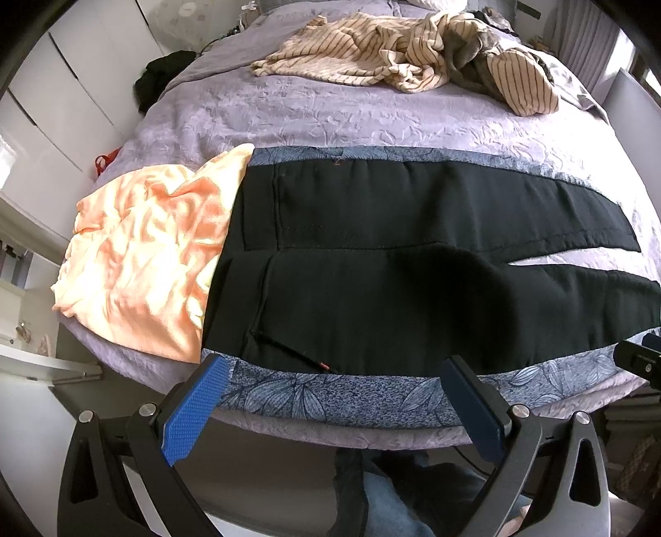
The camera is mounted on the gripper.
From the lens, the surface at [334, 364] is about 23.8 centimetres away.
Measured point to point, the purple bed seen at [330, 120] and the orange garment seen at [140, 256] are 39.4 centimetres apart.
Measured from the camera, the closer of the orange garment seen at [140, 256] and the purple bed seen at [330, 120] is the orange garment.
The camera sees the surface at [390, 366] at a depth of 23.4 centimetres.
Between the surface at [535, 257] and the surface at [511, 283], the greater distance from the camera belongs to the surface at [535, 257].
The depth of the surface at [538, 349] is 21.3 centimetres.
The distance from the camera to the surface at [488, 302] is 23.1 centimetres.
